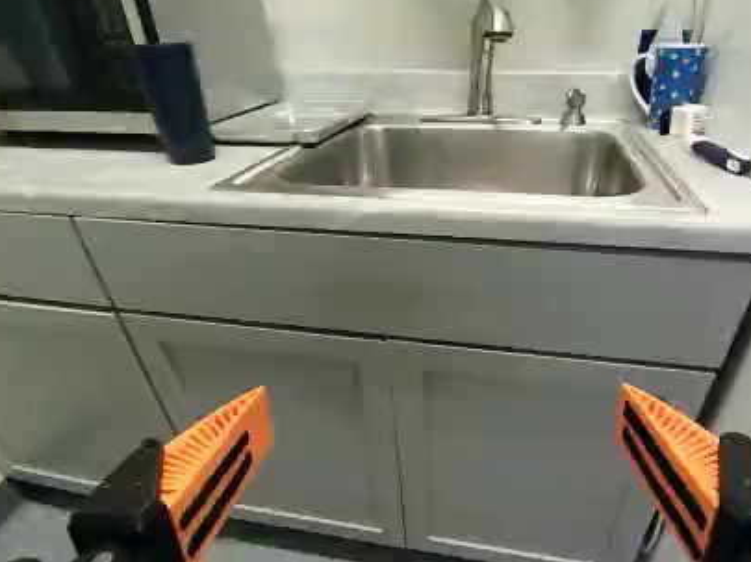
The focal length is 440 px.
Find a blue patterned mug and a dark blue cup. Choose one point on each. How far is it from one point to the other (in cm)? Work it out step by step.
Blue patterned mug: at (681, 78), depth ≈ 77.6 cm
Dark blue cup: at (175, 101), depth ≈ 63.6 cm
Difference across the image ≈ 82.5 cm
Depth difference = 77.6 − 63.6 = 14.0 cm
Straight-line distance = √(difference across the image² + depth difference²) = √(82.5² + 14.0²) = 83.7 cm
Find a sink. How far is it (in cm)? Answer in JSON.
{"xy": [470, 195], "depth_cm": 55.2}
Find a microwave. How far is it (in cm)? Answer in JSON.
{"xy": [34, 30], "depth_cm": 69.8}
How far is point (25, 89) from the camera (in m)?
0.764
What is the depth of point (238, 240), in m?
0.584
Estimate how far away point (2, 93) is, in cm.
77.4
